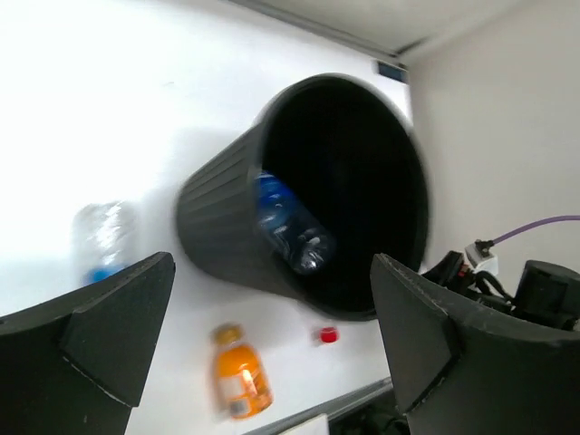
Prompt: How far to the left or right of where the gripper is pointing is the bin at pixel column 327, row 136 in metres?
Response: right: 0.06

Prompt: Exercise: find the lateral displacement from the fingertips to the orange bottle. I need it in metres.
Response: left: 0.05

Prompt: Question for the scene: gripper goes 0.2 m ahead in its facing direction — is the bin still beyond it?
Response: yes

